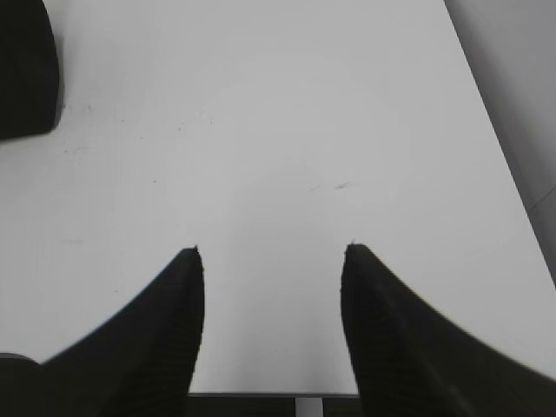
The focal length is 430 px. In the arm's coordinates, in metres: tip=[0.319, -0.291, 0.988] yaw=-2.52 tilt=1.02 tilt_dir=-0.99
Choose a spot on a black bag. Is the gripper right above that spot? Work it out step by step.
Black bag: pixel (26, 70)
Going straight down, the gripper lands at: (250, 403)
Offset right in the image ≈ -0.203 m
Offset up in the image ≈ 0.257 m
Image right, in the arm's axes = (cos(yaw), sin(yaw)) = (cos(-2.52), sin(-2.52)) = (-0.813, -0.582)
Image up, in the arm's axes = (-sin(yaw), cos(yaw)) = (0.582, -0.813)
Move = offset right * image right + offset up * image up = -0.203 * (-0.813, -0.582) + 0.257 * (0.582, -0.813) = (0.315, -0.091) m
New position = tip + move = (0.319, -0.291) + (0.315, -0.091) = (0.634, -0.382) m
Length of the move = sqrt(0.315^2 + (-0.091)^2) = 0.328 m
Lined up (within 0.02 m)? 0.328 >= 0.02, so no
